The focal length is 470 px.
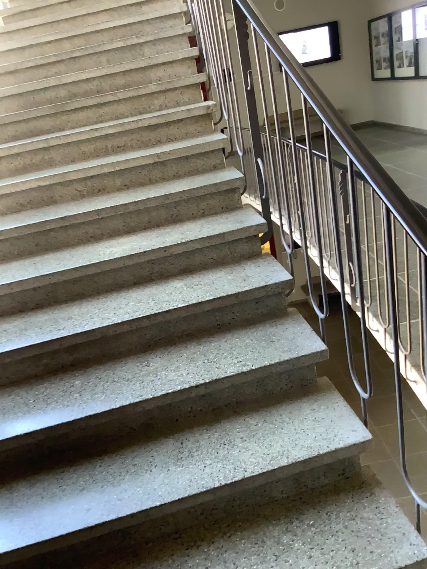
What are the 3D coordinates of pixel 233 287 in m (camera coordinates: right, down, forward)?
(0.08, 0.03, 1.89)

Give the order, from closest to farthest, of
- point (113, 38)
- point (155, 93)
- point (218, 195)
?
point (218, 195)
point (155, 93)
point (113, 38)

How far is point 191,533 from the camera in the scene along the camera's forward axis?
144cm

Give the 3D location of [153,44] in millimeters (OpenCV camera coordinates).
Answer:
(-408, -1620, 3285)

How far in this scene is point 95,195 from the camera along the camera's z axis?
98.7 inches

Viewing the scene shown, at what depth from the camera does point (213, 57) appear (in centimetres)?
245

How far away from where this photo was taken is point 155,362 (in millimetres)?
1784

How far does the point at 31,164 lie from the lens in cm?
273

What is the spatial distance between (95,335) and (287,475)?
86cm

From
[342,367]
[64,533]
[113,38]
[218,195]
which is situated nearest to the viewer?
[64,533]

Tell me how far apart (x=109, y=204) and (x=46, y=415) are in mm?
1101

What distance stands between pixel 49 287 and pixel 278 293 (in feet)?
3.21

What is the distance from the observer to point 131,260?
2.06m

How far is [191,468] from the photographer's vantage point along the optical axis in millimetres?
1471

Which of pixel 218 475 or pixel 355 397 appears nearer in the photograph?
pixel 218 475

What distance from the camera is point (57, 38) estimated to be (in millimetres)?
3580

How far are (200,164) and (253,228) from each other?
63 centimetres

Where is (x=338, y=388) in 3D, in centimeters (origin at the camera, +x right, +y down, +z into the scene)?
(45, 40, 171)

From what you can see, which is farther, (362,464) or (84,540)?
(362,464)

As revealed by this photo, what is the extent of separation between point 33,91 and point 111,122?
2.46ft

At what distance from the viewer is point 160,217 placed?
231 centimetres

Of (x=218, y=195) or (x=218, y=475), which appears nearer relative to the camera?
(x=218, y=475)

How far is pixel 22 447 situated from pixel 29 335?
1.38 ft
